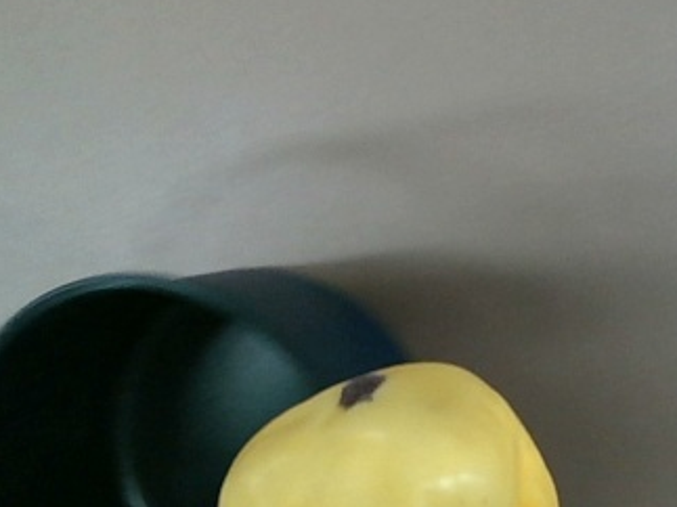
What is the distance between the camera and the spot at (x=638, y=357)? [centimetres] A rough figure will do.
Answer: roughly 28 centimetres
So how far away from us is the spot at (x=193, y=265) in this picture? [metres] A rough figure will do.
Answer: roughly 0.36 metres
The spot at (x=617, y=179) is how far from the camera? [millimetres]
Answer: roughly 281 millimetres
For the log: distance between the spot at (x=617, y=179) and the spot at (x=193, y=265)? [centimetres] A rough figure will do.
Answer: roughly 18 centimetres
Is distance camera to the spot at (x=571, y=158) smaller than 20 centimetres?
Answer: no
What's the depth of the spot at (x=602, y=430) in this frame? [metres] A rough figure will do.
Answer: roughly 0.29 metres
